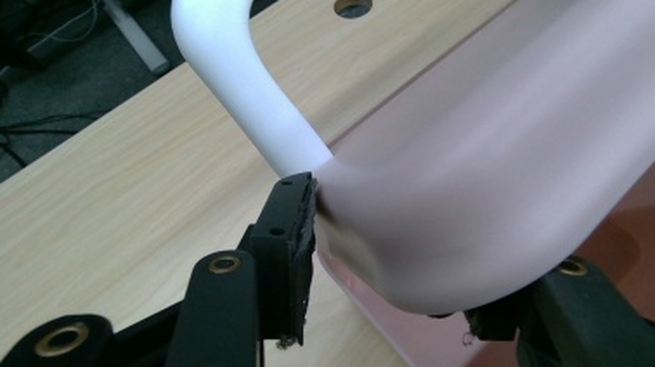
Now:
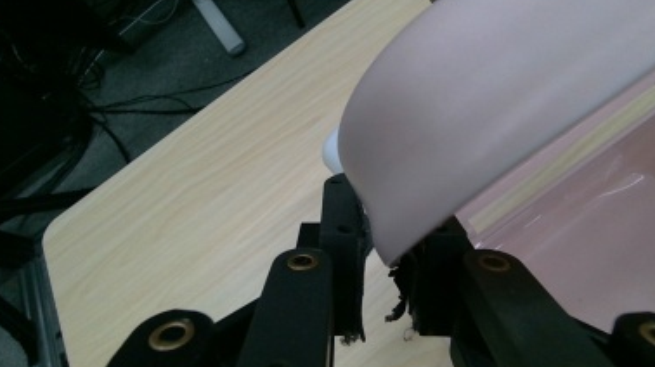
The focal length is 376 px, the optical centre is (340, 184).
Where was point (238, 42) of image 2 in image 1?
[162, 61]
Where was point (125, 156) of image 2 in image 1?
hidden
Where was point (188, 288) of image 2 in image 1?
[93, 283]
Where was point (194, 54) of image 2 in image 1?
[115, 73]
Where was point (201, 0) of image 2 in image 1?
[122, 20]
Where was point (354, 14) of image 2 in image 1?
[266, 22]
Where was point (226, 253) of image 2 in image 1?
[136, 245]
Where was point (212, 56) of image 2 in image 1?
[134, 75]
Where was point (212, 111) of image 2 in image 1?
[124, 110]
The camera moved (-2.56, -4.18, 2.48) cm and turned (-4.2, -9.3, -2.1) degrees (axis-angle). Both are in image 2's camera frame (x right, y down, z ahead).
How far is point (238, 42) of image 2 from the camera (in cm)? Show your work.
Same point in image 1: (162, 61)
Lens distortion: small
Corrected for the turn = (162, 61) rotated by (4.2, 9.3, 2.1) degrees = (233, 33)
Shift in y = 33 - 42 = -9 px, too small to triangulate
Depth by eye ≈ 135.9 cm
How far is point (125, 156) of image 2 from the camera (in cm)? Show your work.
Same point in image 1: hidden, so can't triangulate
Depth by eye ≈ 132.1 cm
